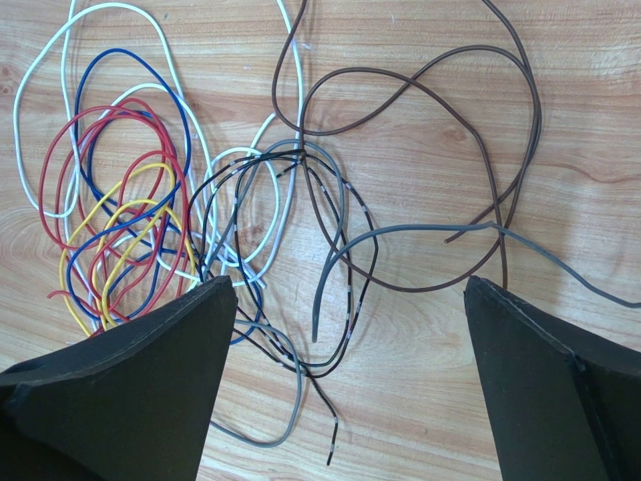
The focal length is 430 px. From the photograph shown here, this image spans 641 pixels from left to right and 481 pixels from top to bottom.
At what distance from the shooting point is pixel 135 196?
0.248 metres

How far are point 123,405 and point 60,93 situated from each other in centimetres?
24.5

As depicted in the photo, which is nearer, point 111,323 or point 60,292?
point 111,323

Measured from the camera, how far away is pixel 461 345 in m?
0.187

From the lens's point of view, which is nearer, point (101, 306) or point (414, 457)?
point (414, 457)

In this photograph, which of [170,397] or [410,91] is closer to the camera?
[170,397]

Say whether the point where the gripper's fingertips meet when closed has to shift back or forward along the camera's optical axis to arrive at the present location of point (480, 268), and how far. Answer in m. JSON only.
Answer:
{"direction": "forward", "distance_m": 0.032}

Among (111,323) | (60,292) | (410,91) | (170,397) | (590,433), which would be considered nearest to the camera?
(590,433)

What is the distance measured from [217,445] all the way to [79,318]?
0.114 metres

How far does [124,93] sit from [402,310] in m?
0.192

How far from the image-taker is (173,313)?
0.110m

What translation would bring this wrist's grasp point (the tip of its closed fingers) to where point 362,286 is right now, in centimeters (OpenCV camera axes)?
(1.0, 0.5, 5.2)

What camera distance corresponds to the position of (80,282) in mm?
266

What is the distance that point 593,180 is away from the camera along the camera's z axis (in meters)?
0.162

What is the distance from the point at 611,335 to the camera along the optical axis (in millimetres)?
164

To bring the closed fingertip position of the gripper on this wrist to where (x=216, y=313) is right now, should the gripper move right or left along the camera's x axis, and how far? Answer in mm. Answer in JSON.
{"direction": "left", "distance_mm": 41}

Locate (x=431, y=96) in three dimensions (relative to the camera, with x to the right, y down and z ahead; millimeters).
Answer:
(48, -62, 182)

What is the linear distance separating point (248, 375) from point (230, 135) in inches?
4.92

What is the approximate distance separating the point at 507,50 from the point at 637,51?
0.154 ft

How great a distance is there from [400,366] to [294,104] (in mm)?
133

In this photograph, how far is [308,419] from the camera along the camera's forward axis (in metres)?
0.219

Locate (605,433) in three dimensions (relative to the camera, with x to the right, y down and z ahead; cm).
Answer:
(4.4, 3.0, 6.3)

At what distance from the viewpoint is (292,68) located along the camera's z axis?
0.206m

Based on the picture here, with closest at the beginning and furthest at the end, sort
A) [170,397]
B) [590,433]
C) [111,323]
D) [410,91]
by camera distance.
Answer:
1. [590,433]
2. [170,397]
3. [410,91]
4. [111,323]

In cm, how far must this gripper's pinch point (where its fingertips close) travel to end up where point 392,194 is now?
6.2

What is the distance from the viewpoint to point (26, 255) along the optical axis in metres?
0.285

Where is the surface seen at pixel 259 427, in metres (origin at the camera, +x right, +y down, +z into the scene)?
(-0.032, 0.099, 0.230)
